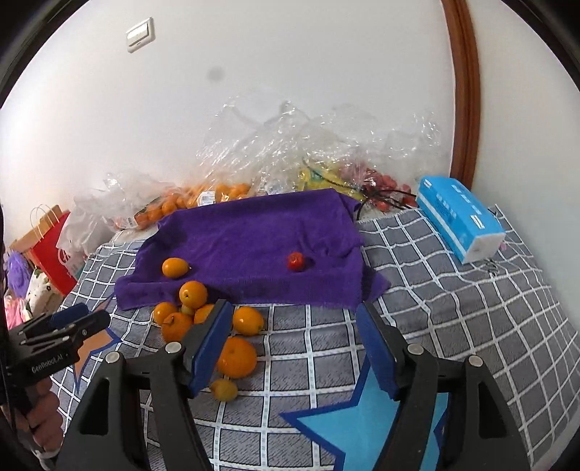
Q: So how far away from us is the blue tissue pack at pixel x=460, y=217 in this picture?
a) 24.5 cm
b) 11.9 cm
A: a
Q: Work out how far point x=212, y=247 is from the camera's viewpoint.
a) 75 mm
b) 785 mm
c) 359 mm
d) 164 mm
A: c
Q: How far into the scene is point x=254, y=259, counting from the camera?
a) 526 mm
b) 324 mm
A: b
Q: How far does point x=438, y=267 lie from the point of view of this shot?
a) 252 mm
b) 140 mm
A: a
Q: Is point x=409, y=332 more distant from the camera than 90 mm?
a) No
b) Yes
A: b
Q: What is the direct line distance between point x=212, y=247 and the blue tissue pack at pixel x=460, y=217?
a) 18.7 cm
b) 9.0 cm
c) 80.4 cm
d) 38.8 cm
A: d
